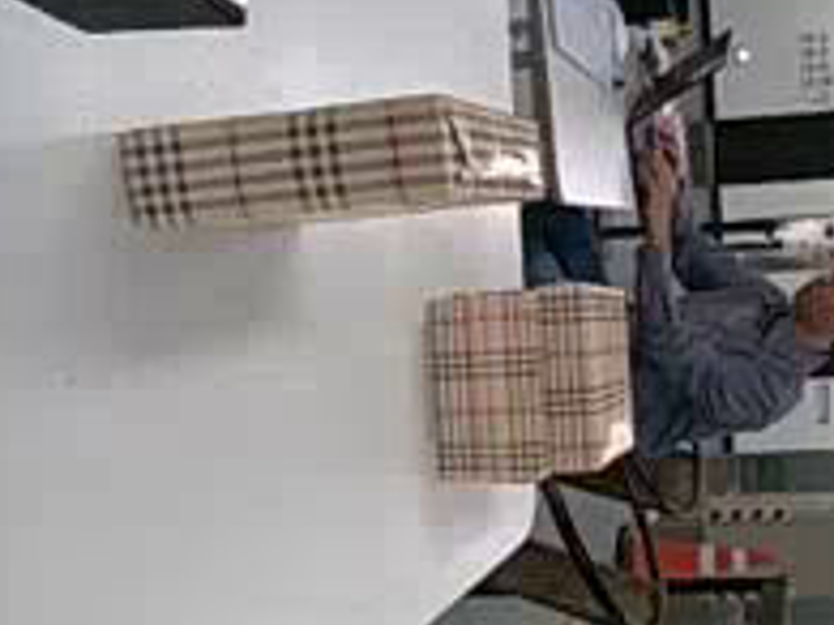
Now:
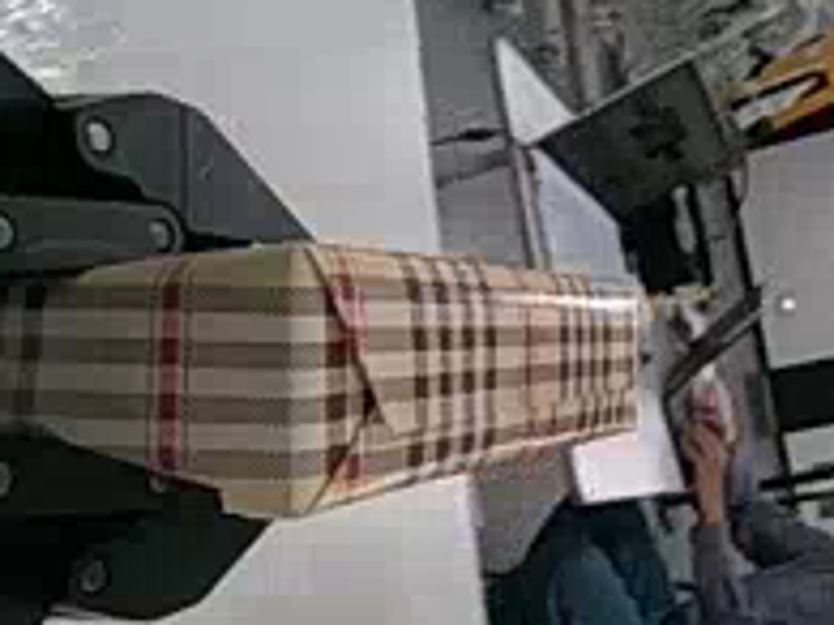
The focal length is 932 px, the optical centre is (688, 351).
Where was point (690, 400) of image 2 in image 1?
[652, 129]
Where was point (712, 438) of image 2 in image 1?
[667, 169]
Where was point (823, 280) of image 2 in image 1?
[782, 35]
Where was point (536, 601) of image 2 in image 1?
hidden
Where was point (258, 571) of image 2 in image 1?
hidden
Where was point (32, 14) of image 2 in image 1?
out of view
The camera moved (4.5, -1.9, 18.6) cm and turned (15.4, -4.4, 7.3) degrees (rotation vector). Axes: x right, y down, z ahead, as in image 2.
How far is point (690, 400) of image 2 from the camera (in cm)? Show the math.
Same point in image 1: (652, 129)
Lens distortion: small
Without the rotation = (652, 129) rotated by (-15.4, 4.4, -7.3) degrees = (712, 385)
Shift in x = 712 - 690 = 22 px
Pixels from centre = 712 - 688 = 24 px
Depth = (focal length * move right - pixels from centre * move ahead) / shift = (932 * 4.5 - 24 * 18.6) / 22 = (4194 - 446.4) / 22 = 3747.6 / 22 = 170.3 cm
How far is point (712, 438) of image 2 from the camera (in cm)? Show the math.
Same point in image 1: (667, 169)
Lens distortion: small
Without the rotation = (667, 169) rotated by (-15.4, 4.4, -7.3) degrees = (732, 421)
Shift in x = 732 - 712 = 20 px
Pixels from centre = 732 - 688 = 44 px
Depth = (focal length * move right - pixels from centre * move ahead) / shift = (932 * 4.5 - 44 * 18.6) / 20 = (4194 - 818.4) / 20 = 3375.6 / 20 = 168.8 cm
